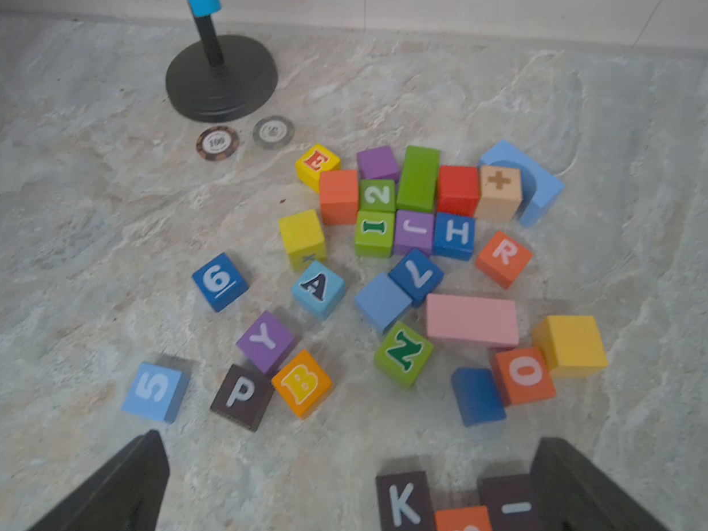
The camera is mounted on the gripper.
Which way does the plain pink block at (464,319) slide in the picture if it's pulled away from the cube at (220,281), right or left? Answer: right
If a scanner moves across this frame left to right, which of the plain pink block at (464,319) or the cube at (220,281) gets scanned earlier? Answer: the cube
